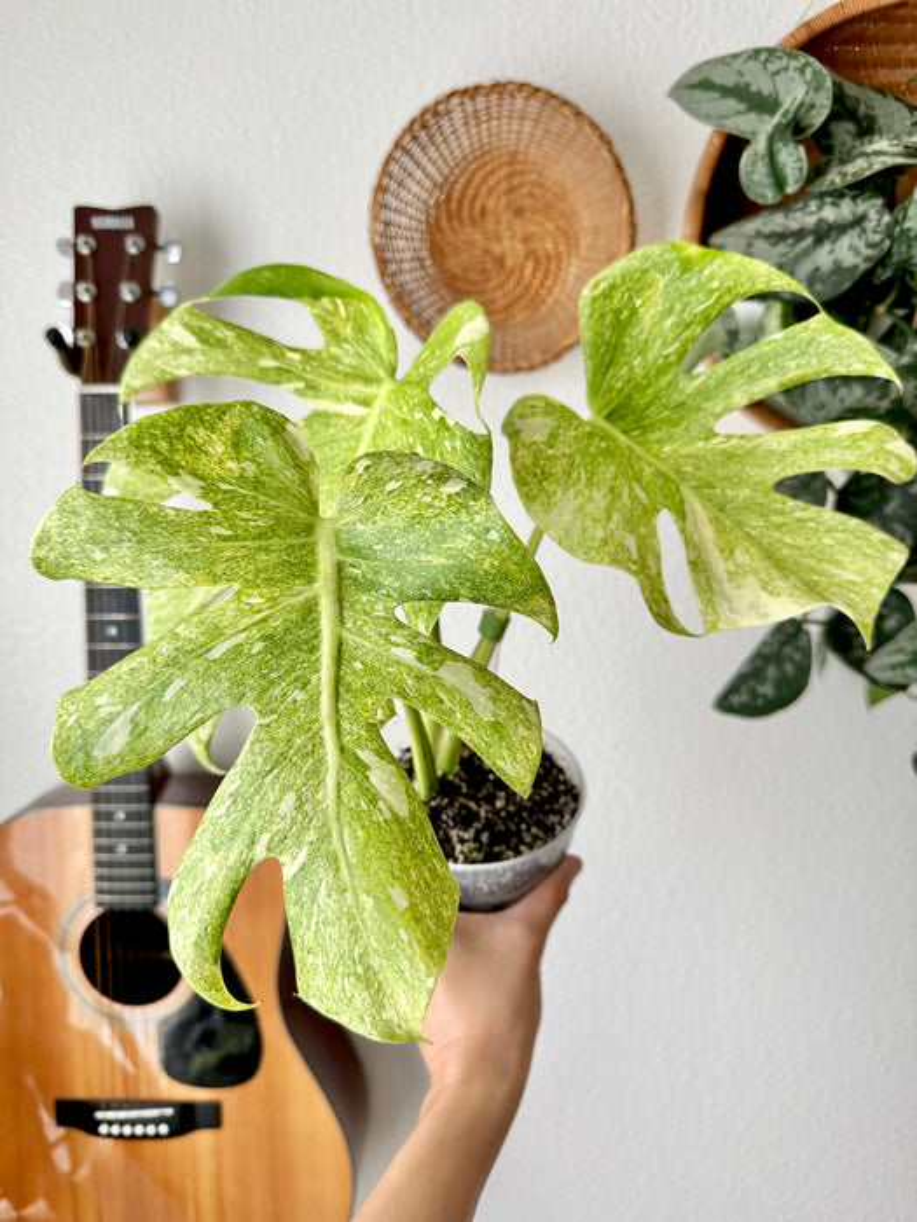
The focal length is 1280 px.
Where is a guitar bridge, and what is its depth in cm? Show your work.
Location: (137, 1118)
Edge pixels: (56, 1116), (220, 1119)
Span in pixels = √((220 − 56)² + (1119 − 1116)²) = 164 px
True span ≈ 14.2 cm
Distance = focal length × true span / span in pixels = 1280 × 14.2 / 164 = 110.8 cm
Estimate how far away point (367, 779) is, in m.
0.623
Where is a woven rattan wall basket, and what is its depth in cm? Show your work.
Location: (502, 215)
Edge pixels: (495, 369), (505, 82)
Span in pixels = √((505 − 495)² + (369 − 82)²) = 287 px
True span ≈ 23.3 cm
Distance = focal length × true span / span in pixels = 1280 × 23.3 / 287 = 103.9 cm
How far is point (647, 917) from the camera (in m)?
1.240
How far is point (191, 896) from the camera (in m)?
0.616
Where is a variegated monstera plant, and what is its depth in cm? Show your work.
Location: (413, 545)
Edge pixels: (77, 782), (818, 315)
Span in pixels = √((818 − 77)² + (782 − 315)²) = 876 px
True span ≈ 44.0 cm
Distance = focal length × true span / span in pixels = 1280 × 44.0 / 876 = 64.3 cm
